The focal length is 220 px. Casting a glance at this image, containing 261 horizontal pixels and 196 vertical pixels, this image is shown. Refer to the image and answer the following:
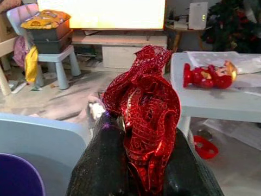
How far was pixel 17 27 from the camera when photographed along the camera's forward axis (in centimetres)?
160.4

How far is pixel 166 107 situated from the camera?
68 millimetres

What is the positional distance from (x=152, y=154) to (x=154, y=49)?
0.050 m

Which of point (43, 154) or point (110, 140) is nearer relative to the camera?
point (110, 140)

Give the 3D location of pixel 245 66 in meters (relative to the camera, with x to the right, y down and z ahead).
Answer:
(0.500, -0.134, 1.002)

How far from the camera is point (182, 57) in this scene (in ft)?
3.756

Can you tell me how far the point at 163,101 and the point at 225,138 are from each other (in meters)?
1.345

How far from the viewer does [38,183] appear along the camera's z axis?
0.379 meters

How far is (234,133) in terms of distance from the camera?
4.297ft

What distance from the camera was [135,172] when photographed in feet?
0.205

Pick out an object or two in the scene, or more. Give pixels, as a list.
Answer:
- red foil mesh [145,118]

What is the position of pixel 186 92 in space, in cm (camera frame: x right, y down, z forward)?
(21.3, -2.1, 86.0)

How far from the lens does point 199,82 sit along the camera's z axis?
2.799ft

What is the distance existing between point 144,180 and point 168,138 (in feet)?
0.044

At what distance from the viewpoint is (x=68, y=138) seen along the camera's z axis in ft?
1.372

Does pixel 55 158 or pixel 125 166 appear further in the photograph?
pixel 55 158

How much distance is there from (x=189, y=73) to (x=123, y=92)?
2.708ft

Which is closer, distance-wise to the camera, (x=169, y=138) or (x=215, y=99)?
(x=169, y=138)
